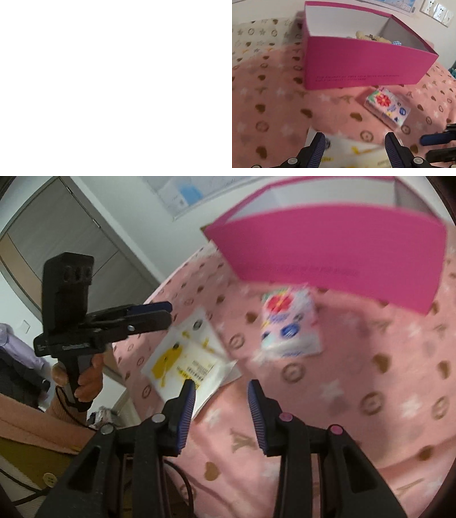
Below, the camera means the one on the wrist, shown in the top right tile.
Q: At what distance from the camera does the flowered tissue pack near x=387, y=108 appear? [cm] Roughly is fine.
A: 21 centimeters or so.
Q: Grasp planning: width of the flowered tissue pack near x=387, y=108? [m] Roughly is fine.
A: 0.07 meters
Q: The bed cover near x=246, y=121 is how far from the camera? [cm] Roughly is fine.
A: 15 centimeters, roughly.
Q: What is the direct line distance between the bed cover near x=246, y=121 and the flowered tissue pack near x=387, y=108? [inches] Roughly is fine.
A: Looks like 9 inches.
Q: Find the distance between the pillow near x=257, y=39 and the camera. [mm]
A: Around 280 millimeters.
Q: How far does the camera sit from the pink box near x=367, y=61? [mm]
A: Looks like 216 millimeters.
